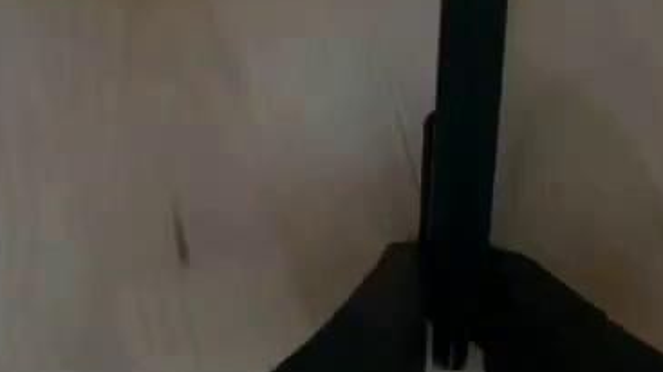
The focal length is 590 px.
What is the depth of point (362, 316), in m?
0.073
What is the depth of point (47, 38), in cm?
11.9
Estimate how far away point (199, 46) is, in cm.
11.2
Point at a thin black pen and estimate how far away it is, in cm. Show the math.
Pixel: (468, 37)
Endpoints: (436, 98), (499, 103)
Size in the image = √((499 - 436)² + (103 - 98)²) = 63 px
Actual size ≈ 1.0 cm
Distance = focal length × actual size / size in the image = 590 × 1.0 / 63 = 9.4 cm
